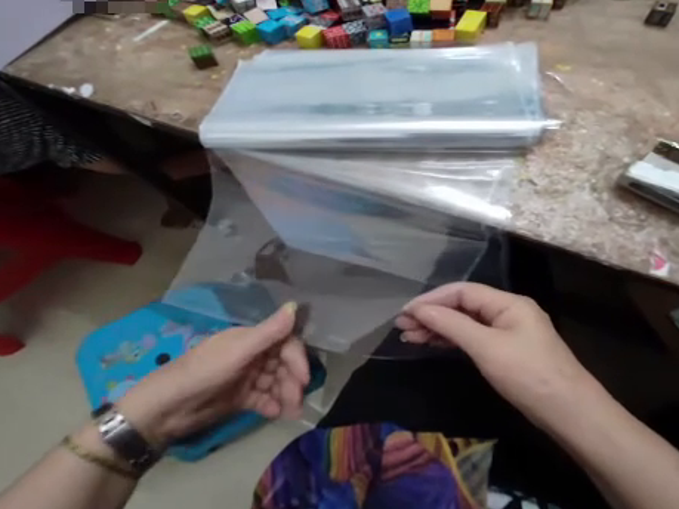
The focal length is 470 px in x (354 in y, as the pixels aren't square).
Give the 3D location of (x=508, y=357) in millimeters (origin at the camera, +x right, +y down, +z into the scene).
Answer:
(95, 74, 277)

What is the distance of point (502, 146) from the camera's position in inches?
12.89

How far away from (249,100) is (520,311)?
297 mm

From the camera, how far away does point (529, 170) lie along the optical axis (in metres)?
0.328

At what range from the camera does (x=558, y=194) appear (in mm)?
316

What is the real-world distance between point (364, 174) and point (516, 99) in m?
0.147

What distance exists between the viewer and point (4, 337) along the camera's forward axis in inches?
47.82

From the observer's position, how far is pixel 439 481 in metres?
0.262

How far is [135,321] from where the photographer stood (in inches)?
33.48

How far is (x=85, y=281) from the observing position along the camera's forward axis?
1257 millimetres

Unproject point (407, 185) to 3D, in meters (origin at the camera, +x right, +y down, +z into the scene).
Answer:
(0.050, -0.067, 0.337)

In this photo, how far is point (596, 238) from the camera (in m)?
0.300

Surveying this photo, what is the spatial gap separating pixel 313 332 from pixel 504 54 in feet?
1.107

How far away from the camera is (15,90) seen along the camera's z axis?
2.151 ft

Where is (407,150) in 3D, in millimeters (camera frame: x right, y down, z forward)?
(53, -107, 350)
